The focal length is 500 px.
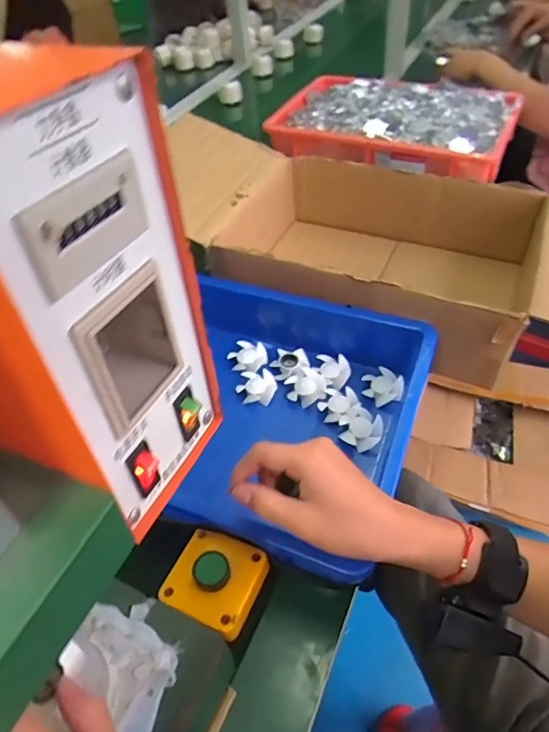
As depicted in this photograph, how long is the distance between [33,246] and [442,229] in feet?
2.251

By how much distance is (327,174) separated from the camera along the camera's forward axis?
0.735 meters

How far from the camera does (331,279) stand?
1.817 ft

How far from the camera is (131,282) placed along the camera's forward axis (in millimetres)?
190

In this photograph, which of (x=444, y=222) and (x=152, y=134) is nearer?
(x=152, y=134)

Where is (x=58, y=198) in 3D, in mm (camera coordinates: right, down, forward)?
(-64, -49, 146)

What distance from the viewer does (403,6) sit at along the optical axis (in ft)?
3.757

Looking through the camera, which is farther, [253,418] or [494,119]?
[494,119]

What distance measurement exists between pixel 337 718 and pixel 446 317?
0.899m

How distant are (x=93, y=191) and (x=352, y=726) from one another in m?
1.141

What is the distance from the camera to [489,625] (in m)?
0.352

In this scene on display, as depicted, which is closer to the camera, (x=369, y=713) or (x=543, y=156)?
(x=369, y=713)

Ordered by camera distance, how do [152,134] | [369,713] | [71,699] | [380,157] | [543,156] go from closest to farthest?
[152,134]
[71,699]
[380,157]
[369,713]
[543,156]

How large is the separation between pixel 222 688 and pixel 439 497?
0.340 m

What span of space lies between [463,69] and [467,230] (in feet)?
2.637

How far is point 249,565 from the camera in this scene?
400 mm

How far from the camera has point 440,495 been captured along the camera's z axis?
0.608m

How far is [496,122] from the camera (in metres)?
0.928

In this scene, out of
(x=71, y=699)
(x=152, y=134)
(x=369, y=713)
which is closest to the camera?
(x=152, y=134)

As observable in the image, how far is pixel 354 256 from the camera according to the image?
82.1 cm

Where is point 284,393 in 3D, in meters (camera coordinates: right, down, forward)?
(0.012, 0.032, 0.577)

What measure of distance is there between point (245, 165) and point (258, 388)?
0.366 meters

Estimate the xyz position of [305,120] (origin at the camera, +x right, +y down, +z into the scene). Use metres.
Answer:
(0.058, -0.461, 0.932)
